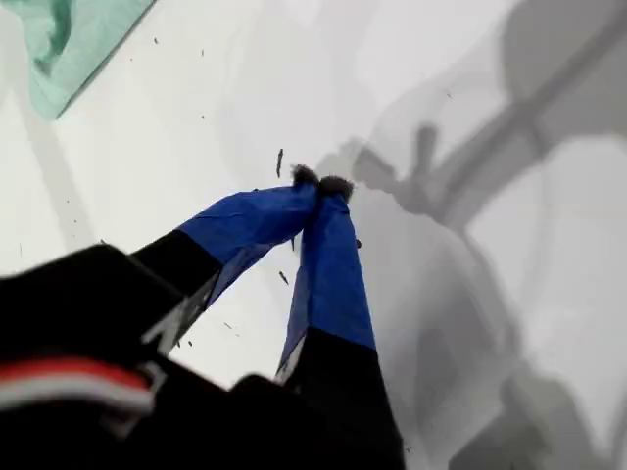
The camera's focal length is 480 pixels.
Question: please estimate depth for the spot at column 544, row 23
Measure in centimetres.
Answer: 12.9

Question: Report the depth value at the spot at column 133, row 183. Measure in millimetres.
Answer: 255

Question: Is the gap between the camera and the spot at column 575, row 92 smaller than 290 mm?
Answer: yep

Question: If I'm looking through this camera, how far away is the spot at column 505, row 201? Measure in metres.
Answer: 0.144

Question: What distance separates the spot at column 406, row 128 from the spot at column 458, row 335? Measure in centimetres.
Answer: 7.1

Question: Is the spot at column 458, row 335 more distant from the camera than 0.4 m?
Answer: nope

